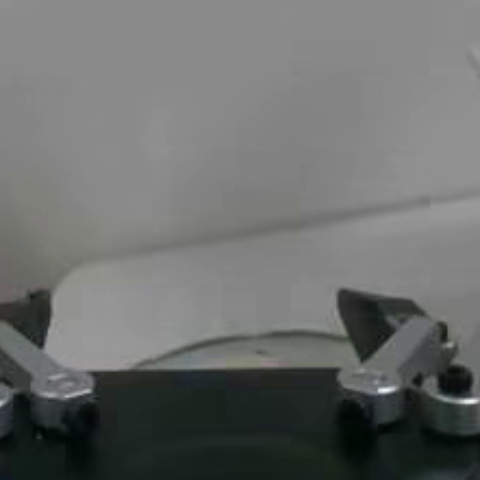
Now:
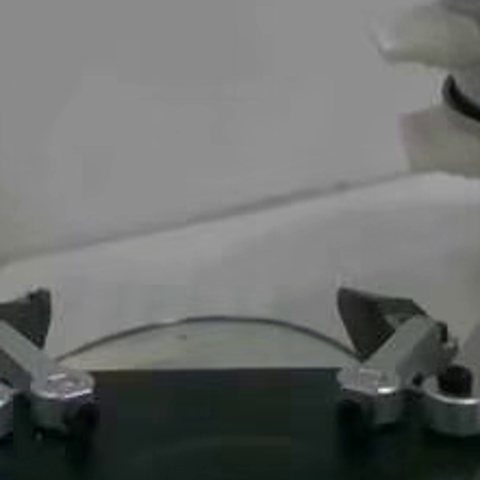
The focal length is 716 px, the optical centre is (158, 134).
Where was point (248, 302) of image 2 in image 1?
[328, 320]
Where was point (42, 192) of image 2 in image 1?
[117, 199]
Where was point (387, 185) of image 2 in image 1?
[470, 203]
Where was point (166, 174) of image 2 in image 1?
[241, 185]
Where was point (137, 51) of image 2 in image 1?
[216, 61]
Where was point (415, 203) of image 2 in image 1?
out of view
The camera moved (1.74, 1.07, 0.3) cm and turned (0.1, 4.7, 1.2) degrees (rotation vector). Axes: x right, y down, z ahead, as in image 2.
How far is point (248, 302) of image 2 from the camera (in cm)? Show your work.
In image 1: (328, 320)
Lens distortion: small
With the camera's turn undone = (328, 320) rotated by (-0.1, -4.7, -1.2) degrees = (271, 315)
Disparity in x = 271 - 248 = 23 px
Pixels from centre = 271 - 158 = 113 px
Depth = (focal length × move right - pixels from centre × move ahead) / disparity = (716 × 1.74 - 113 × 0.3) / 23 = (1245.84 - 33.9) / 23 = 1211.94 / 23 = 52.7 cm
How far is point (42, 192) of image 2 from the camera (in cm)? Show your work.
In image 1: (117, 199)
Lens distortion: small
With the camera's turn undone = (117, 199) rotated by (-0.1, -4.7, -1.2) degrees = (59, 202)
Disparity in x = 59 - 42 = 17 px
Pixels from centre = 59 - 158 = -99 px
Depth = (focal length × move right - pixels from centre × move ahead) / disparity = (716 × 1.74 - (-99) × 0.3) / 17 = (1245.84 - (-29.7)) / 17 = 1275.54 / 17 = 75.0 cm
